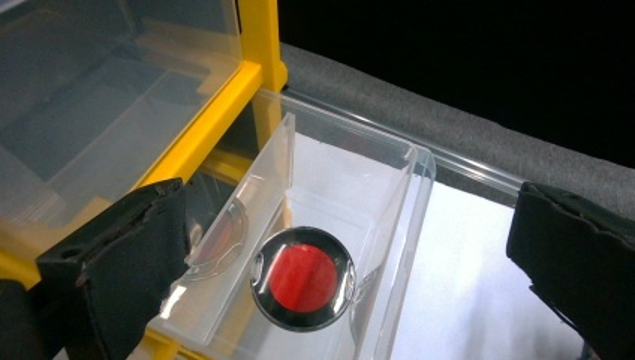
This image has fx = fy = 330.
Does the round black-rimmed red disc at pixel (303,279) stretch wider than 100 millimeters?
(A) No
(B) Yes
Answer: (A)
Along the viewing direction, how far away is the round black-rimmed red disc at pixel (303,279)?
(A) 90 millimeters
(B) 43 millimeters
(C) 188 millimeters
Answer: (C)
